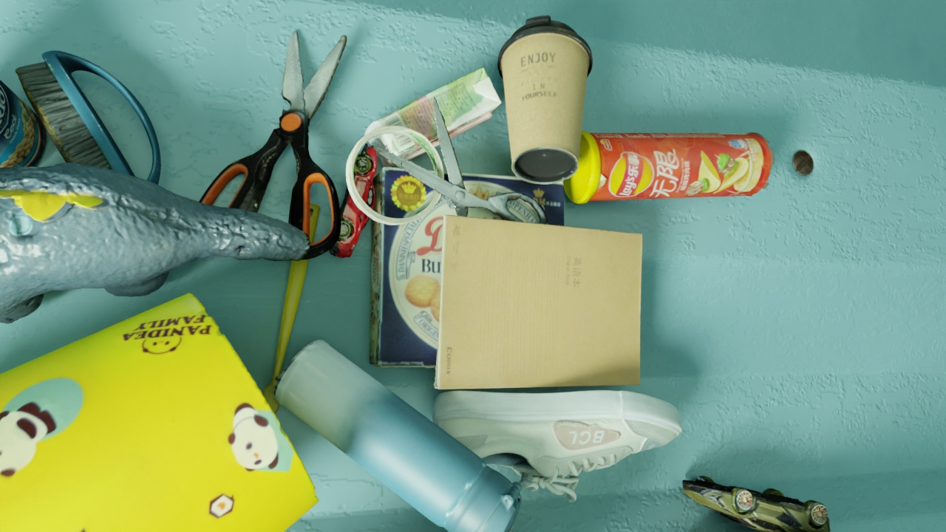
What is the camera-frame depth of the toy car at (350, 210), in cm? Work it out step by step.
Edges: (371, 147), (343, 257)
Real size parallel to the image plane: about 10.3 cm
Size in pixels = sqrt((371 - 343)^2 + (257 - 147)^2) = 114 px
Focal length: about 680 px
Depth = focal length * real size / size in pixels = 680 * 10.3 / 114 = 61.4 cm
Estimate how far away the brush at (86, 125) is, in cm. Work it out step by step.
Edges: (16, 69), (157, 183)
Real size parallel to the image plane: about 14.8 cm
Size in pixels = sqrt((157 - 16)^2 + (183 - 69)^2) = 181 px
Depth = focal length * real size / size in pixels = 680 * 14.8 / 181 = 55.6 cm
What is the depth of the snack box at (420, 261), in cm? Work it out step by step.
Edges: (398, 168), (398, 366)
Real size parallel to the image plane: about 18.6 cm
Size in pixels = 366 - 168 = 198 px
Depth = focal length * real size / size in pixels = 680 * 18.6 / 198 = 63.9 cm
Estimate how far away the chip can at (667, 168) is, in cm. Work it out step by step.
Edges: (576, 169), (771, 169)
Real size parallel to the image plane: about 20.2 cm
Size in pixels = 771 - 576 = 195 px
Depth = focal length * real size / size in pixels = 680 * 20.2 / 195 = 70.4 cm
